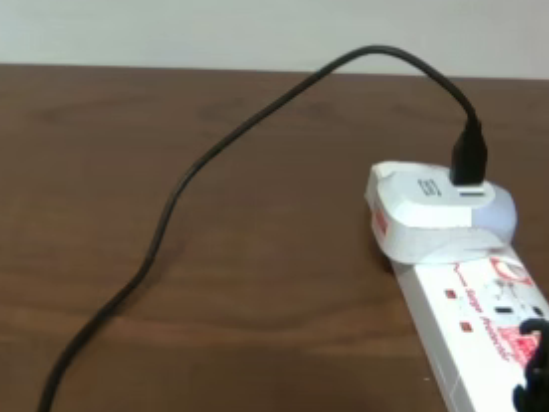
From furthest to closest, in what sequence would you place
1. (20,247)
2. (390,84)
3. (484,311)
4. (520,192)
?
(390,84) → (520,192) → (20,247) → (484,311)

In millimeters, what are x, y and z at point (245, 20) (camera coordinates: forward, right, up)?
(591, -28, 171)

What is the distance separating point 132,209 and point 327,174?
0.140 meters

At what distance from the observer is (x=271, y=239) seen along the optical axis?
0.396m

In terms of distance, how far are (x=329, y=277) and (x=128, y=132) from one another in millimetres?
209

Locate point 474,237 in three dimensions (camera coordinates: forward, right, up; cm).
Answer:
(35.5, 10.3, -1.6)

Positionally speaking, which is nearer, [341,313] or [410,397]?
[410,397]

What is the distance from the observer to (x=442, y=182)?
0.365 metres

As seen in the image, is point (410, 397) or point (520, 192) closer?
point (410, 397)

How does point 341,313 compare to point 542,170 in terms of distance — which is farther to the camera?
point 542,170

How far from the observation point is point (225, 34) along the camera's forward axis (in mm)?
596

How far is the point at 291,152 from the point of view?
1.577 feet

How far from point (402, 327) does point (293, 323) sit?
56 millimetres

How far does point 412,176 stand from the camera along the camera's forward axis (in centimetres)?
36.8

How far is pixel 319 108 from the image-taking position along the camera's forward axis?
54.3cm

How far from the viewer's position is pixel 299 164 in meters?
0.468

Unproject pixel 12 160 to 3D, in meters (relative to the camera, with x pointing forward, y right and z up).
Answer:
(0.445, -0.189, 0.033)

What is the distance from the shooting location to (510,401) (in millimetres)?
291

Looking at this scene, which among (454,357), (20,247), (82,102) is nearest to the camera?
(454,357)

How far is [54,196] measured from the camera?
415mm

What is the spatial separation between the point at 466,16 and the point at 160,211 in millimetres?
370

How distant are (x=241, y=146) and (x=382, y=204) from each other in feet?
0.515

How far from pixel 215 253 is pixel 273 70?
29.0cm
